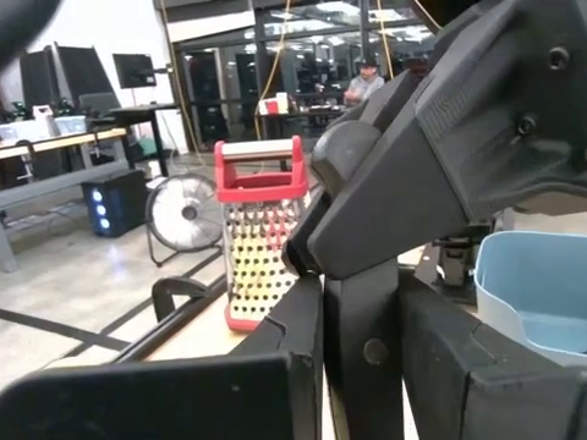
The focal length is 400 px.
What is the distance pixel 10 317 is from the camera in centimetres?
243.2

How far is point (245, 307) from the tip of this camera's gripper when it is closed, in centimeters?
46.4

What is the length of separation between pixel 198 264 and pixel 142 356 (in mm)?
2306

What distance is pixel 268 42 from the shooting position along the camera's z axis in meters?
4.758

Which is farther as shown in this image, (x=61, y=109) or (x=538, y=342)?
(x=61, y=109)

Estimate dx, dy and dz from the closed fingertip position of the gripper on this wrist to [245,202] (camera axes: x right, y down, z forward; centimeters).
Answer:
(-8.1, -4.3, 40.4)

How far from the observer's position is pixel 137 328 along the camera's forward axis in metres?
2.155

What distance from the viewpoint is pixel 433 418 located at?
0.073 meters

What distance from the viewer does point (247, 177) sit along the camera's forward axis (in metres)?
0.523

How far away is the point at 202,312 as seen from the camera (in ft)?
2.050

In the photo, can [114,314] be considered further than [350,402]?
Yes

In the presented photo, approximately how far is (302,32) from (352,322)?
16.335 feet

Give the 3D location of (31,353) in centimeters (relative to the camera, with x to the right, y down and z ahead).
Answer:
(-127.8, 65.7, 206.0)

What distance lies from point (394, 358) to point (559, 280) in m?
0.501

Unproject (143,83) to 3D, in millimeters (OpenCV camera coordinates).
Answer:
(-1467, -1348, 4081)

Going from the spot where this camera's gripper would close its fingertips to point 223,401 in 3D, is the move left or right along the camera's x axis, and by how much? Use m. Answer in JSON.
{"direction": "left", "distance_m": 0.028}

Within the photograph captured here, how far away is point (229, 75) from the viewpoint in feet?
16.474

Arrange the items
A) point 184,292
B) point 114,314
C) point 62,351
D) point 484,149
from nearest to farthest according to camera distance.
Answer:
point 484,149
point 184,292
point 62,351
point 114,314

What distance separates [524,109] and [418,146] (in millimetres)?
29

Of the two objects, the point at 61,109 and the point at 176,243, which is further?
the point at 61,109

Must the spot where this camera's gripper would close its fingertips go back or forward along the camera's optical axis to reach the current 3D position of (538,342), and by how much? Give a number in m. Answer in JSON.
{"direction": "forward", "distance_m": 0.347}

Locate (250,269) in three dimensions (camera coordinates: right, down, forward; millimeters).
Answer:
(-56, 66, 537)

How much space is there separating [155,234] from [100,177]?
1.155 m

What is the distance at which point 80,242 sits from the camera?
11.390 ft

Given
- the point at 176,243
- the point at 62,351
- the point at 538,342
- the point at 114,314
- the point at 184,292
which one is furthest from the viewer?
the point at 176,243

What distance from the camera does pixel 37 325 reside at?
2.305 metres

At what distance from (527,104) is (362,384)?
0.077 m
